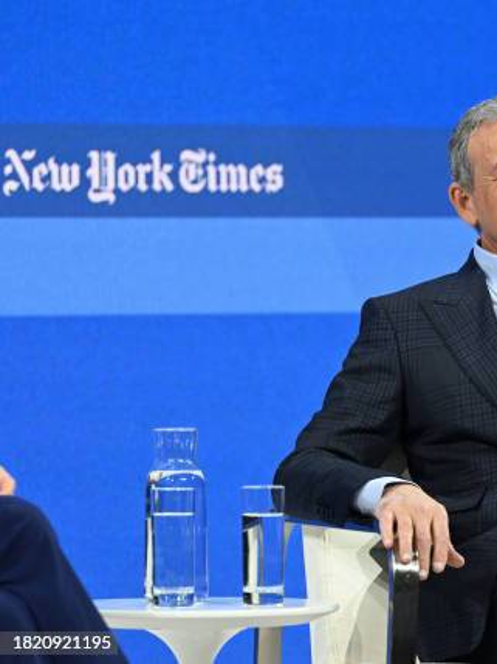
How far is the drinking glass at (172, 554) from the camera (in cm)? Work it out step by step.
Opposite edges: (172, 486), (172, 607)
Actual size ≈ 21.1 cm
Size in the image = 607 − 486 = 121 px
Focal length ≈ 3300 px
Depth = focal length × actual size / size in the image = 3300 × 21.1 / 121 = 575.5 cm
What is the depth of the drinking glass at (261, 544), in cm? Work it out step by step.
Opposite edges: (262, 485), (264, 605)
Actual size ≈ 21.0 cm
Size in the image = √((264 − 262)² + (605 − 485)²) = 120 px
Depth = focal length × actual size / size in the image = 3300 × 21.0 / 120 = 577.5 cm
